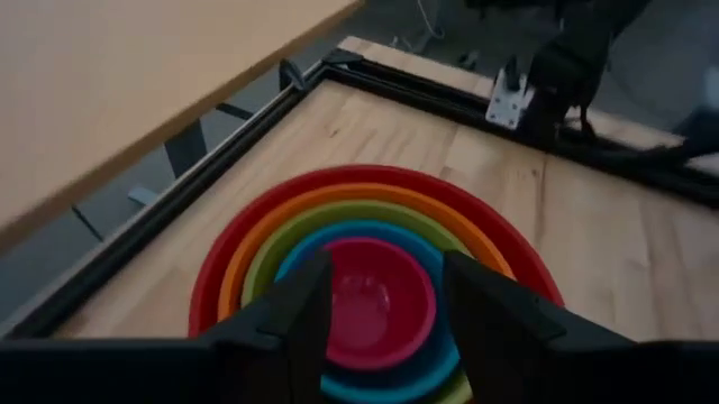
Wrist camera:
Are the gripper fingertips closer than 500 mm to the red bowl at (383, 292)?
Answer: Yes
